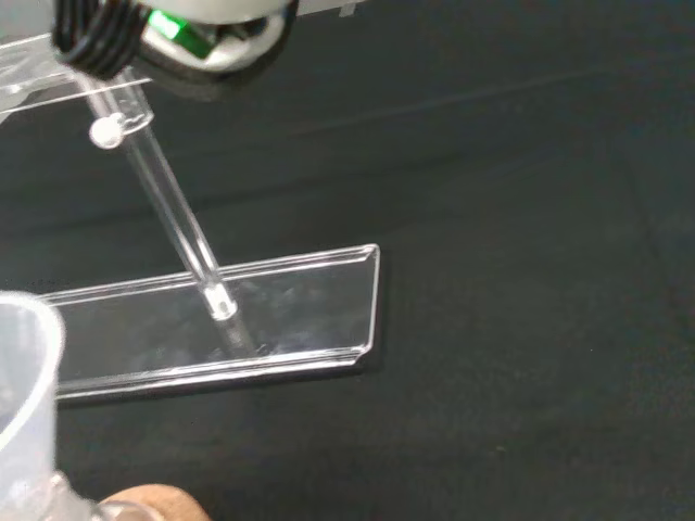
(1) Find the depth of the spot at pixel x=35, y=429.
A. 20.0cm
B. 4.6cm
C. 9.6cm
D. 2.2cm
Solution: A
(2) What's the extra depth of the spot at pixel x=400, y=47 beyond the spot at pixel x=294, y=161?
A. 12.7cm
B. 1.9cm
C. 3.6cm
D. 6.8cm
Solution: A
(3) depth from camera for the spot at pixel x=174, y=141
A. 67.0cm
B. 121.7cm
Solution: A
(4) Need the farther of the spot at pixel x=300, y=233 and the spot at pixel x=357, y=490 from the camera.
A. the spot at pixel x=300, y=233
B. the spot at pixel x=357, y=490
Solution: A
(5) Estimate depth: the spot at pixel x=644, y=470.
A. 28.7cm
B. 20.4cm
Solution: A
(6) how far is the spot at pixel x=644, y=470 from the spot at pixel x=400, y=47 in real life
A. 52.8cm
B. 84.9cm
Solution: A
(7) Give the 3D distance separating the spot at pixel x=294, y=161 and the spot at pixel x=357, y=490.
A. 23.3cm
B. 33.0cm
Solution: B
